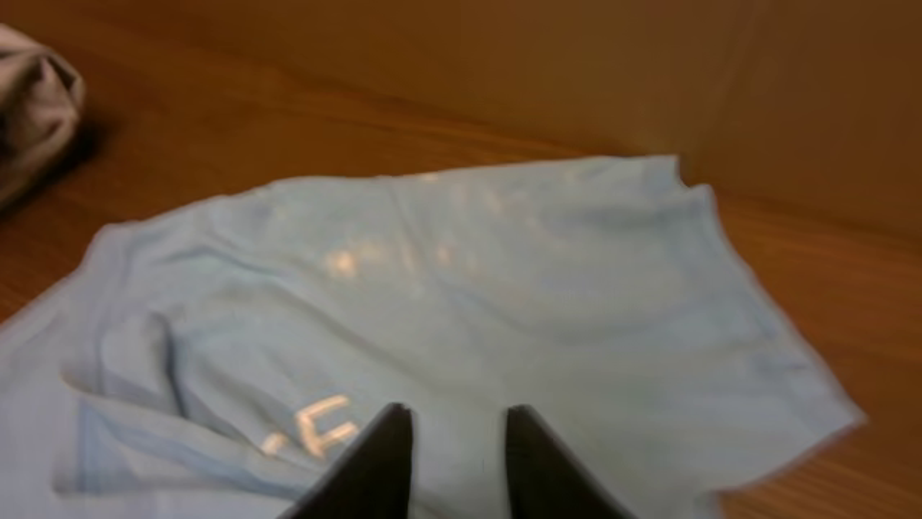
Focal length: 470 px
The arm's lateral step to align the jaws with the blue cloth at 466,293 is four millimetres to the right.
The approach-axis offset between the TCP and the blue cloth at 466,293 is one hundred thirty-one millimetres.
